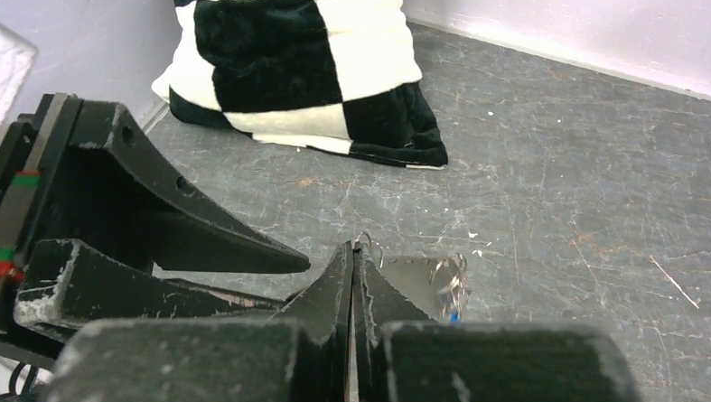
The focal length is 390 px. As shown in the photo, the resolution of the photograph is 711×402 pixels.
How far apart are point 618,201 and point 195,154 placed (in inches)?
22.78

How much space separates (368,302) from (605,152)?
57.0cm

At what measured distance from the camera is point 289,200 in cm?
52.3

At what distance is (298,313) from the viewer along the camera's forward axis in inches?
3.18

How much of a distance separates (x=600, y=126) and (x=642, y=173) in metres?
0.09

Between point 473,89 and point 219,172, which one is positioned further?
point 473,89

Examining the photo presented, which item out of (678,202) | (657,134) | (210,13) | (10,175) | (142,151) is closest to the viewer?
(10,175)

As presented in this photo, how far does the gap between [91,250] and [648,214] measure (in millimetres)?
581

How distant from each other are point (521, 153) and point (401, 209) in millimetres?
191

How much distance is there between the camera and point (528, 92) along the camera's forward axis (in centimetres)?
59.4

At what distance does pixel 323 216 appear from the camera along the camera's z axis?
0.51 meters

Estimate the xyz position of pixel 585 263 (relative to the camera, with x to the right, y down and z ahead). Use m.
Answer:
(0.274, 0.074, 0.459)

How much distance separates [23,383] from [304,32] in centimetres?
49.8

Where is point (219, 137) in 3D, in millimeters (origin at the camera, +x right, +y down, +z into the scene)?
(-201, -94, 582)

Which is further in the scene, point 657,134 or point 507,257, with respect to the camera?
point 657,134

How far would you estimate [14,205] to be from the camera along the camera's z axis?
0.11 m

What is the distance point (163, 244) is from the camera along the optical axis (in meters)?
0.17

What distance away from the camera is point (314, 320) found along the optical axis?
3.02 inches

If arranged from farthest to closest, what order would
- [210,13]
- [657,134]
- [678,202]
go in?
[657,134] > [678,202] > [210,13]

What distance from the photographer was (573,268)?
1.498ft

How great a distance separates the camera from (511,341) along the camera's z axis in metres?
0.03

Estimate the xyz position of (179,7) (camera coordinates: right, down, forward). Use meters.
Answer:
(-0.220, -0.241, 0.489)

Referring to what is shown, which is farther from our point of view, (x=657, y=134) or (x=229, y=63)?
(x=657, y=134)
